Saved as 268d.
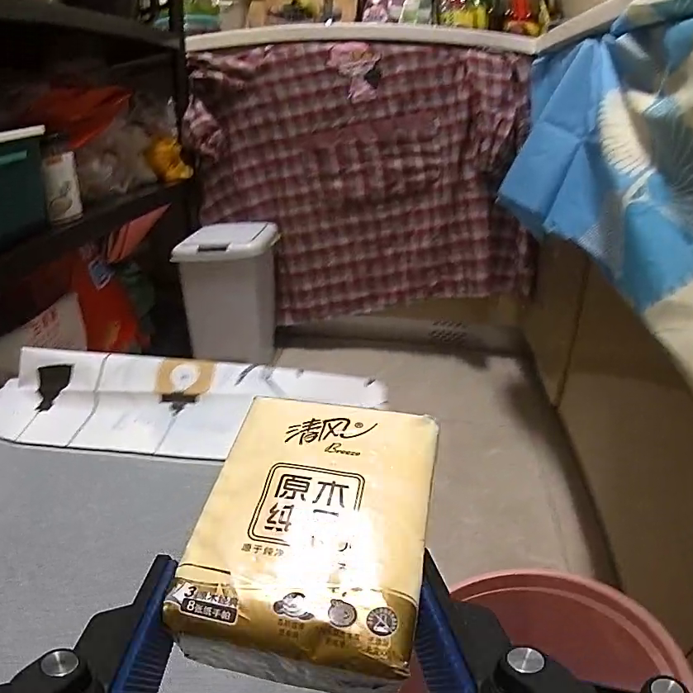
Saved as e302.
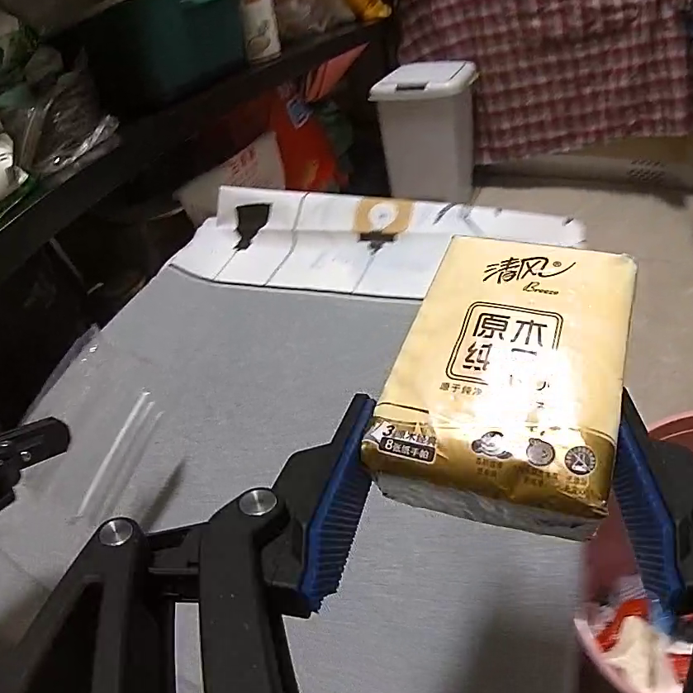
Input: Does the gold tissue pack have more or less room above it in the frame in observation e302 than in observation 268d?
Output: less
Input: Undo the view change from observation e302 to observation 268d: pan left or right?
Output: left
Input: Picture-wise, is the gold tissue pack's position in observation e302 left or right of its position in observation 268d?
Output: right
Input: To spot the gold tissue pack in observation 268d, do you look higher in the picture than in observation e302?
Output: no
